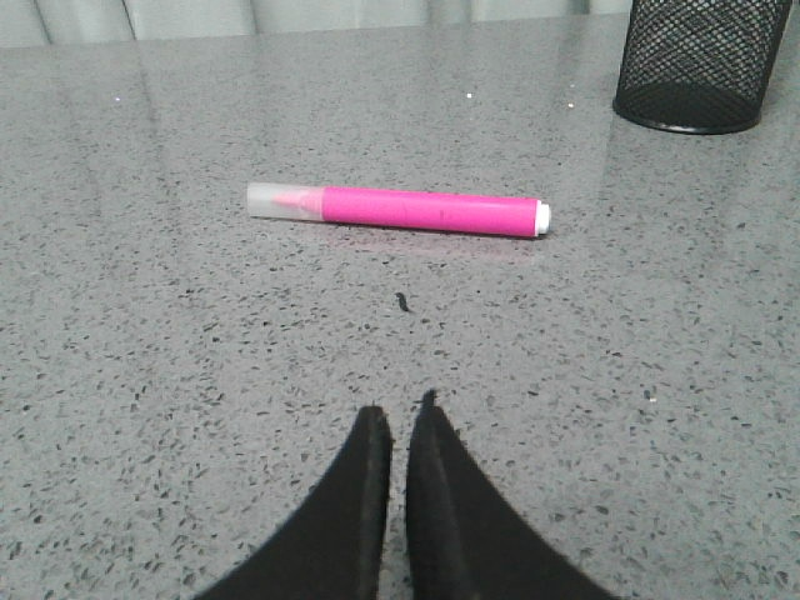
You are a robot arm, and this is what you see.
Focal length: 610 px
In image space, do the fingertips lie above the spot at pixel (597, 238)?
no
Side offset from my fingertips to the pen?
8 mm right
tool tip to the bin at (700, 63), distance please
310 mm
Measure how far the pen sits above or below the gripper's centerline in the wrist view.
7 mm up
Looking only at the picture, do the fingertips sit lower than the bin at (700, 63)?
yes
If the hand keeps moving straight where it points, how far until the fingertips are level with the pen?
156 mm
